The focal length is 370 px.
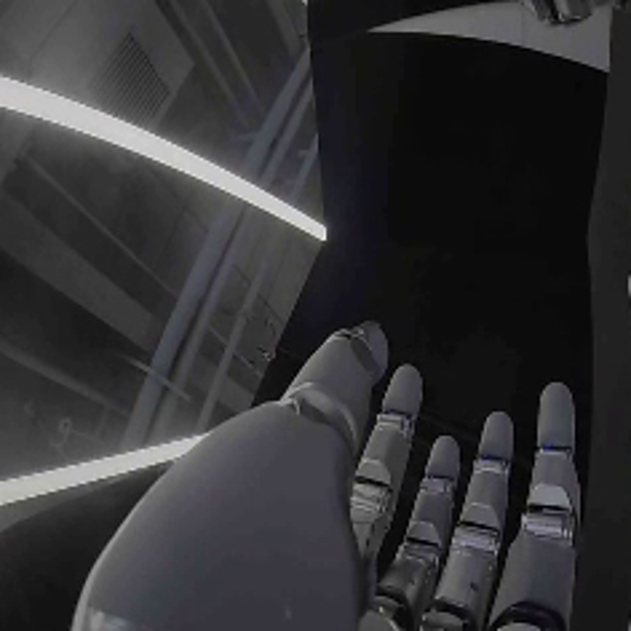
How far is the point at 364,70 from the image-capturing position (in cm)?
133.4

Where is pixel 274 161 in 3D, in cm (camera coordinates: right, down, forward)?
(-37.8, -117.9, 342.5)

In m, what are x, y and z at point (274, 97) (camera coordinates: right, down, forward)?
(-0.382, -1.742, 3.462)

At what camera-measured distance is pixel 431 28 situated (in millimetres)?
1076

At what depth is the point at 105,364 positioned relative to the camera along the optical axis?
2239mm

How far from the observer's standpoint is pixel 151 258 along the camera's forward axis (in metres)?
2.421

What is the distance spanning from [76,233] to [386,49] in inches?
77.75

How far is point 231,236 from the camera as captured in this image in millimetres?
3191

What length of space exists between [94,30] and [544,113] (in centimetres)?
260.2

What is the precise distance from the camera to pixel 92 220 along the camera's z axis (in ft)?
6.956

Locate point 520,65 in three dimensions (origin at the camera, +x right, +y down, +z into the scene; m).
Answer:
(0.638, -0.644, 0.983)

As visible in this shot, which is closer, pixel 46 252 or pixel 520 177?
pixel 520 177

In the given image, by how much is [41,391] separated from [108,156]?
51.58 inches

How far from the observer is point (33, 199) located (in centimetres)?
181.4

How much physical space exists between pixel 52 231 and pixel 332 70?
1.795 meters

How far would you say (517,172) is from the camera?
123.7cm

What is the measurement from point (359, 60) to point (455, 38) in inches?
15.13

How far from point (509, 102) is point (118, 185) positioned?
2265mm

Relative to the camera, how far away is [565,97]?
95.2 centimetres
